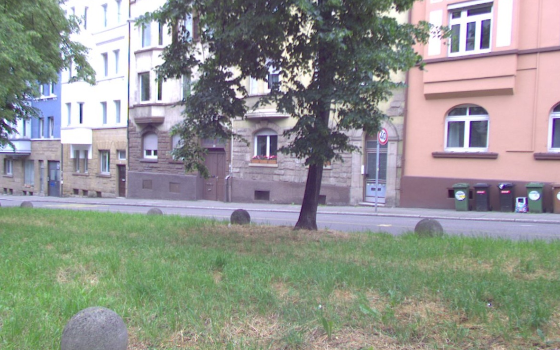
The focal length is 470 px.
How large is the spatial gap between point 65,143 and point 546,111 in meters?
28.5

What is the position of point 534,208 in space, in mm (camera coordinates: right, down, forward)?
(7784, 1019, 15479)

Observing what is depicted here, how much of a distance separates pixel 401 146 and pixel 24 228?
531 inches

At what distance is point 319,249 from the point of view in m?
7.05

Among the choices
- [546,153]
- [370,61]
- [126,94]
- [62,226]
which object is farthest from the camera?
[126,94]

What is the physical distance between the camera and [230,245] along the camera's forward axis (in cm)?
756

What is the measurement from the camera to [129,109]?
2908 centimetres

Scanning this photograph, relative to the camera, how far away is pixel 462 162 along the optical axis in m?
17.4

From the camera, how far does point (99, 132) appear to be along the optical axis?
3126cm

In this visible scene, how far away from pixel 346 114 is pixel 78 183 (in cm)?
2974

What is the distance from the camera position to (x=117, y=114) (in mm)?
30729

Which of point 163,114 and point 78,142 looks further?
point 78,142

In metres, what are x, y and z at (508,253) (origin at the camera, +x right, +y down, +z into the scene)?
(3.03, 1.02, 6.68)

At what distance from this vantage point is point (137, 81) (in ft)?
91.6

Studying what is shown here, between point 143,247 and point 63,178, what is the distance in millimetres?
30530

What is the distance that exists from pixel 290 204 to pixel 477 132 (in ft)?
27.8

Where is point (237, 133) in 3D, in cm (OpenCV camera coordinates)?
(-89, -82, 963)

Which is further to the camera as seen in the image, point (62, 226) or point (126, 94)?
point (126, 94)

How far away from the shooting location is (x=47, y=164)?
35.9 m

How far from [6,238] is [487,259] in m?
8.38

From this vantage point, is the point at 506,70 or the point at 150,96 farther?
the point at 150,96

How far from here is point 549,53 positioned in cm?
1579

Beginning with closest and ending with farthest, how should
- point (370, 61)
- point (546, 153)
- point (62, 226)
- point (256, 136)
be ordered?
point (370, 61) < point (62, 226) < point (546, 153) < point (256, 136)
